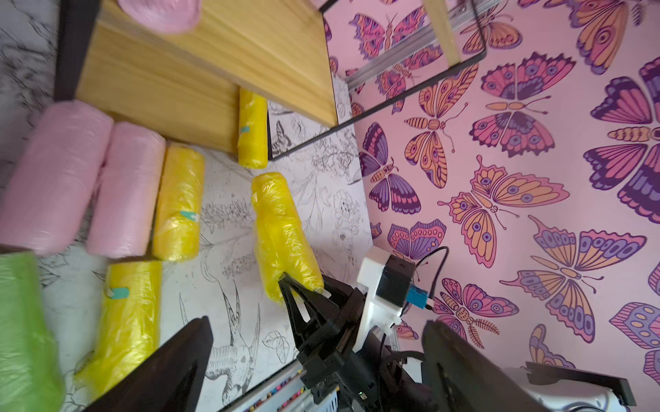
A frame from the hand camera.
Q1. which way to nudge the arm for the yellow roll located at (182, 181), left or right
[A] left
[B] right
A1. [A] left

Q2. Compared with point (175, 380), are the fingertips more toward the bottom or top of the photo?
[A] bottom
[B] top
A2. [B] top

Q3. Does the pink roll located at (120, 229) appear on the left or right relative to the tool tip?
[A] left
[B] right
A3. [A] left

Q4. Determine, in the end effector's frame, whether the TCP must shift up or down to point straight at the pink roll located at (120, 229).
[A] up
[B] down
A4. [B] down

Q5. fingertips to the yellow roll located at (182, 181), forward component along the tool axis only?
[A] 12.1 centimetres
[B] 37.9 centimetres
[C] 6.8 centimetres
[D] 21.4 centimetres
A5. [D] 21.4 centimetres

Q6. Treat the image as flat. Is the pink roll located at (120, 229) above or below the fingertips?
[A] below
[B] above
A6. [B] above

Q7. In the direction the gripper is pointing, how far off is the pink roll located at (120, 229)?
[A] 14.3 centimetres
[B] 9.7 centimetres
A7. [A] 14.3 centimetres

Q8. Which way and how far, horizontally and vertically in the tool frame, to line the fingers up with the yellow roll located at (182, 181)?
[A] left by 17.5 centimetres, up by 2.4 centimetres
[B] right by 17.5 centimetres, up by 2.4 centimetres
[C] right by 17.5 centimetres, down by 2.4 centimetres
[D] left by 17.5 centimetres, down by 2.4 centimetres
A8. [D] left by 17.5 centimetres, down by 2.4 centimetres

